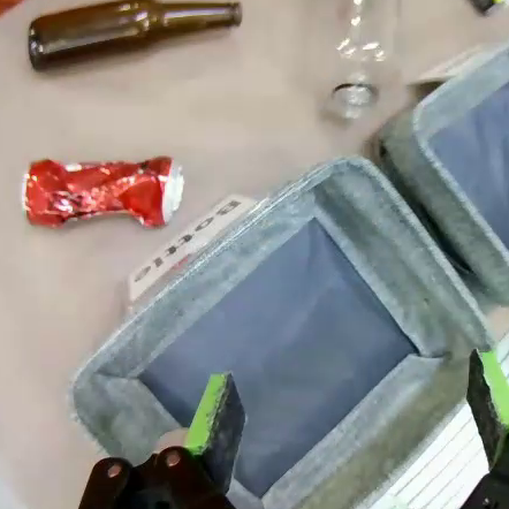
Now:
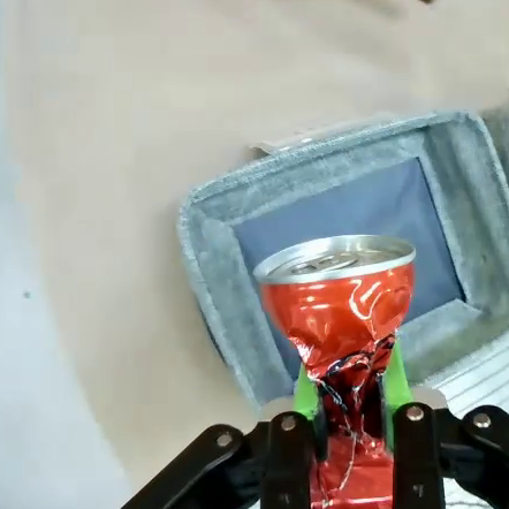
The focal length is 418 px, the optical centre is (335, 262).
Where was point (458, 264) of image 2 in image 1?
[400, 317]
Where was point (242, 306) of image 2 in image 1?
hidden
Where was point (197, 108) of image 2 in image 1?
[59, 259]
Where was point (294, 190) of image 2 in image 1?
[185, 314]
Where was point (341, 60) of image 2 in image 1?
[193, 138]
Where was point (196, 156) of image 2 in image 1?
[76, 311]
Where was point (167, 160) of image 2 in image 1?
[52, 326]
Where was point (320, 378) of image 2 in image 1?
out of view
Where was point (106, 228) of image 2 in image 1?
[27, 411]
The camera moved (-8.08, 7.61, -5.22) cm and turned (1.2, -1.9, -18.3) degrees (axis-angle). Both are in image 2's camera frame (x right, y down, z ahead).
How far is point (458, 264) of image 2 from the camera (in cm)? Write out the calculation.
Match in image 1: (400, 317)
Lens distortion: small
Corrected for the turn = (400, 317) rotated by (-1.2, 1.9, 18.3) degrees = (392, 346)
Shift in y = 346 - 264 = 82 px
Pixels from centre = 346 - 262 = 84 px
Depth = (focal length * move down - pixels from centre * move ahead) / shift = (418 * 7.61 - 84 * (-5.22)) / 82 = (3180.98 - (-438.48)) / 82 = 3619.46 / 82 = 44.1 cm
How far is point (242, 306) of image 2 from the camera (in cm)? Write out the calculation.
Match in image 1: hidden, so can't triangulate
Depth: about 36.3 cm
